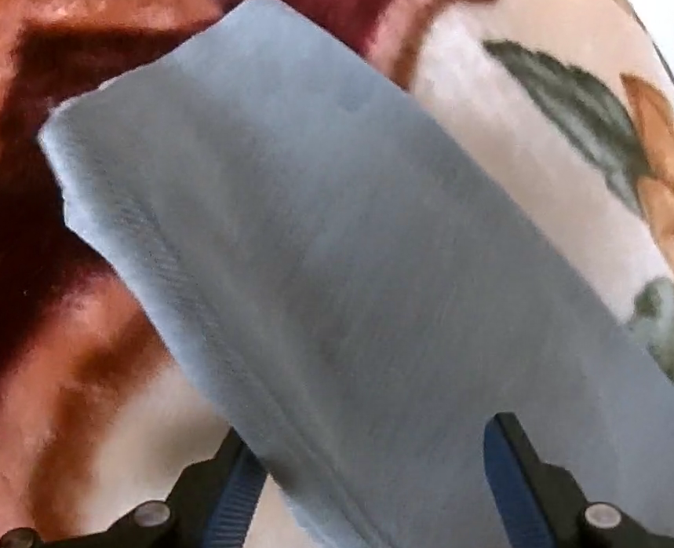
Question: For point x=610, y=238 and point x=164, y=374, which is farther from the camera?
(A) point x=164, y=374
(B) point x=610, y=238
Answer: (B) point x=610, y=238

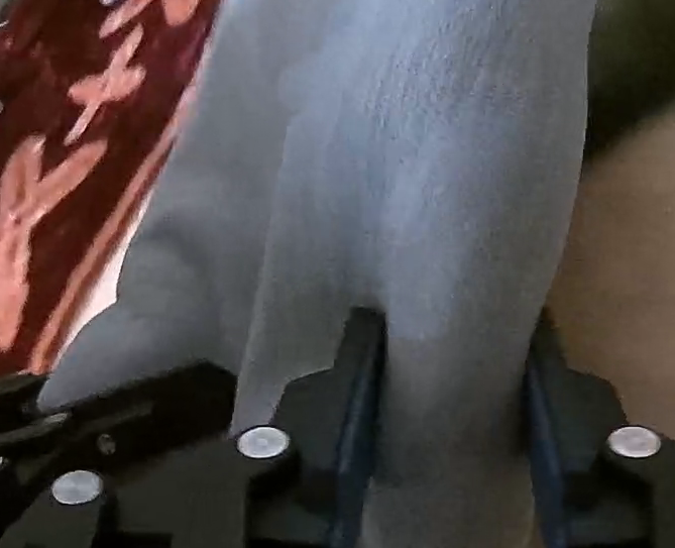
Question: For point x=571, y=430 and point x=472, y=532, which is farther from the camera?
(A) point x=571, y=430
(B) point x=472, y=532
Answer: (B) point x=472, y=532

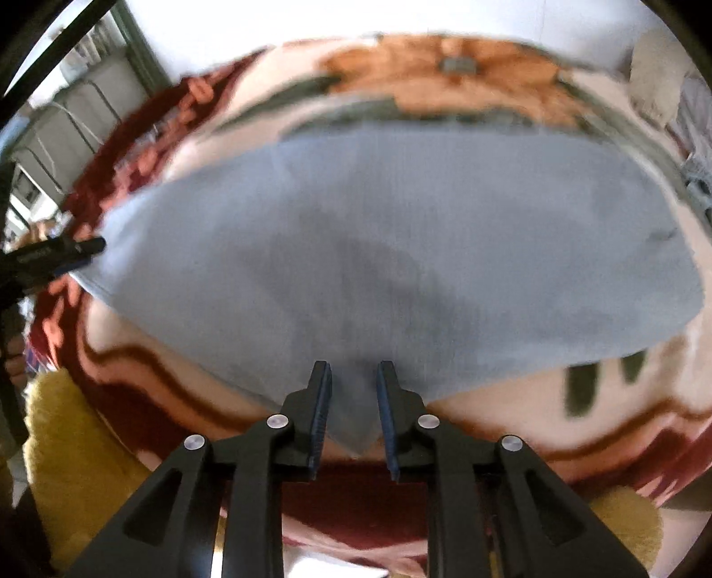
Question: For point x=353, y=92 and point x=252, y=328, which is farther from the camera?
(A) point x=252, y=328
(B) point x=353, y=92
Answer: (B) point x=353, y=92

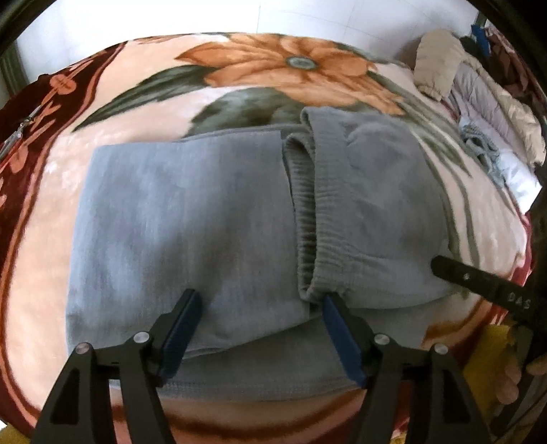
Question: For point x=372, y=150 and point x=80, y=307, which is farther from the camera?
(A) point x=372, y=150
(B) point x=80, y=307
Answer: (A) point x=372, y=150

